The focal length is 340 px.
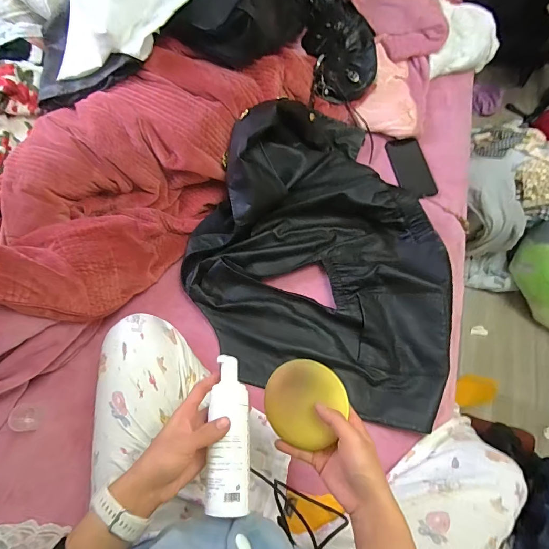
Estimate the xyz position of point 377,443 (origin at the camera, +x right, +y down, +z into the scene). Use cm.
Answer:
(17.2, 28.8, 59.2)

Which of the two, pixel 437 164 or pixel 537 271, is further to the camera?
pixel 537 271

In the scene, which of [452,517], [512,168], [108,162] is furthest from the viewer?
[512,168]

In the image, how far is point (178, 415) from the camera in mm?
375

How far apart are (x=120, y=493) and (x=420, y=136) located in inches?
36.52

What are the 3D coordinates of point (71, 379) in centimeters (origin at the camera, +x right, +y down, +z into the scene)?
(-37.4, 19.4, 58.3)

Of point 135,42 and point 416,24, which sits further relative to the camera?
point 416,24

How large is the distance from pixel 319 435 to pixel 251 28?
0.745 meters

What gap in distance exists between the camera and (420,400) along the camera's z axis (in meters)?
0.610

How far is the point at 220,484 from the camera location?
33.5cm

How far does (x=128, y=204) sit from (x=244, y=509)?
589 mm

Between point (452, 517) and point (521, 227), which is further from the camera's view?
point (521, 227)

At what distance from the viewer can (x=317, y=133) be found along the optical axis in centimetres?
80.5

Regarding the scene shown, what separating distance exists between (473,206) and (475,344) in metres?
0.434

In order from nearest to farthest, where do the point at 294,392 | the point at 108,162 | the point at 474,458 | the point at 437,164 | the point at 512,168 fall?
the point at 294,392, the point at 474,458, the point at 108,162, the point at 437,164, the point at 512,168

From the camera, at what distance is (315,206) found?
74.5cm

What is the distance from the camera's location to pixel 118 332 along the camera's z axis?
0.517 m

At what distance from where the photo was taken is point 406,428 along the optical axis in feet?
1.944

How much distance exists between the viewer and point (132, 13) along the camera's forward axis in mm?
660

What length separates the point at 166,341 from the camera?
53.4cm

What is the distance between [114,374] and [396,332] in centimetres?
49.5

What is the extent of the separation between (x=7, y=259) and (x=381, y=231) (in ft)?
2.229

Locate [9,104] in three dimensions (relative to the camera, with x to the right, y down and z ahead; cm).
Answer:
(-58.0, -36.9, 69.5)
